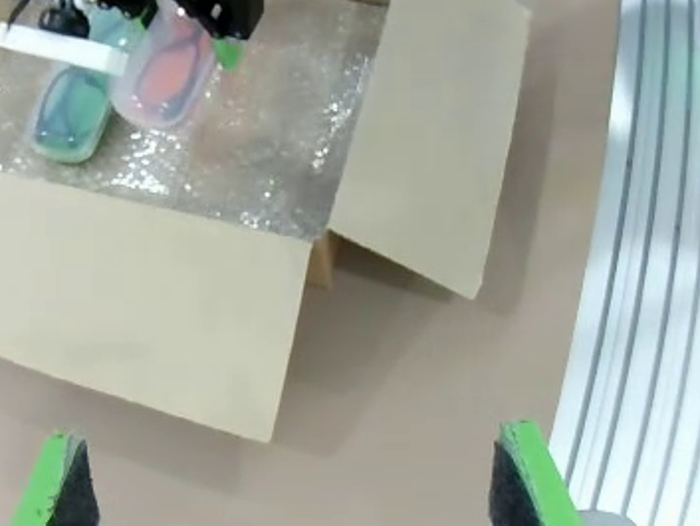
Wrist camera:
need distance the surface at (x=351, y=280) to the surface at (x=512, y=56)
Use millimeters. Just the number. 209
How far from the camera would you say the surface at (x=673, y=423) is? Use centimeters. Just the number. 61.8
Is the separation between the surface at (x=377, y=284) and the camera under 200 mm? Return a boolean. false
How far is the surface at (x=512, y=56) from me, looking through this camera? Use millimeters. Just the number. 519
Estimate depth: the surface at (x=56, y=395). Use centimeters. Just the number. 50.2
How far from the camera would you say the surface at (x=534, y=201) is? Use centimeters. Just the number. 53.3
